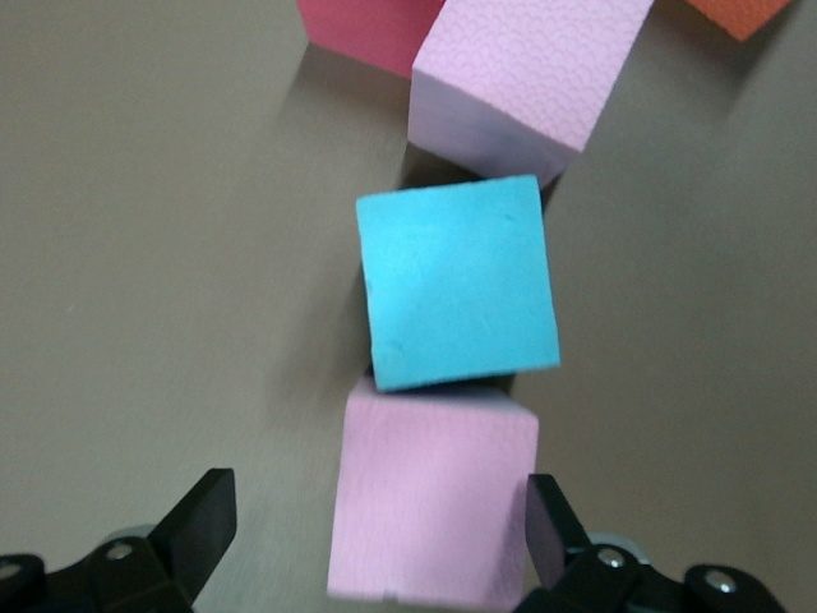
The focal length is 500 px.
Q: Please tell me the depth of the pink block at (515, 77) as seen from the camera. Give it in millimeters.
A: 155 millimeters.
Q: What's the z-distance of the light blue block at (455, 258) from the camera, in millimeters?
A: 157 millimeters.
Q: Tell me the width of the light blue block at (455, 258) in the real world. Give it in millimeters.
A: 57 millimeters.
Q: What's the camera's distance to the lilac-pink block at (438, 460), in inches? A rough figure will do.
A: 6 inches.
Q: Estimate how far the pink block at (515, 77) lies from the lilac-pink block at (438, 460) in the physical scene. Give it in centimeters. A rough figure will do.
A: 12 centimeters.
